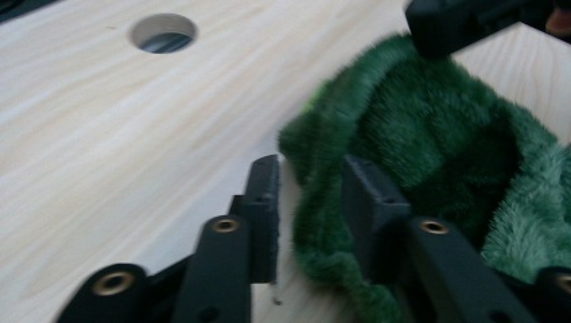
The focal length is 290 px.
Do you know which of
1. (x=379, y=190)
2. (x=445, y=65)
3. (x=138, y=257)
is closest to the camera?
(x=379, y=190)

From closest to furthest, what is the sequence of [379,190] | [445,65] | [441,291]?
[441,291] < [379,190] < [445,65]

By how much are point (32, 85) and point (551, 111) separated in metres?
0.371

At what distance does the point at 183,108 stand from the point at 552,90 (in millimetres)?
291

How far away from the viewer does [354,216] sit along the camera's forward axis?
8.6 centimetres

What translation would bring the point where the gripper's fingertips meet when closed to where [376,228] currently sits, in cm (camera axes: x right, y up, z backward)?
(1.3, -0.9, 4.0)

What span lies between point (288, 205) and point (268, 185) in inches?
3.17

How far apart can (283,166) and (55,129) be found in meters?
0.135

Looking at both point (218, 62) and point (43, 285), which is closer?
point (43, 285)

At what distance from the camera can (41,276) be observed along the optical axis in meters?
0.130

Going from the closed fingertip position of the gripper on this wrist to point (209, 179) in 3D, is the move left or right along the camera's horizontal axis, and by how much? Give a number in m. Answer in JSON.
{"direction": "left", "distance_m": 0.052}

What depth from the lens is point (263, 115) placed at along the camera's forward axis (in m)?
0.192

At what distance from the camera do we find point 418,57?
0.117 m

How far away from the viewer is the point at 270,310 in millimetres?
133

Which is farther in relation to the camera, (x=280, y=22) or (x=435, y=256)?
(x=280, y=22)

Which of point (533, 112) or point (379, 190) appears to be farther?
point (533, 112)

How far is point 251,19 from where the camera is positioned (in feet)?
0.800

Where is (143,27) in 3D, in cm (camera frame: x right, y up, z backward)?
(-11.4, 10.7, -23.2)

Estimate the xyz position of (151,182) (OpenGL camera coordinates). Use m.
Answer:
(-0.073, -0.011, -0.159)

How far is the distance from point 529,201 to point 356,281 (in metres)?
0.074

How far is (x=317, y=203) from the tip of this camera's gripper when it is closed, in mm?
16

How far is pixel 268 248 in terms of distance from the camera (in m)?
0.076

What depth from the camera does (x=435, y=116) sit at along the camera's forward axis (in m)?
0.123

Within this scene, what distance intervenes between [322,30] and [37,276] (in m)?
0.245

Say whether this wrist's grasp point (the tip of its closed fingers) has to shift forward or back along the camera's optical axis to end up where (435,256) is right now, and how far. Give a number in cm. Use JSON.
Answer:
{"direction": "back", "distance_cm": 5.4}

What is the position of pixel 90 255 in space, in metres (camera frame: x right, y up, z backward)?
(-0.092, -0.044, -0.137)

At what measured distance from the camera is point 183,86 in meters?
0.198
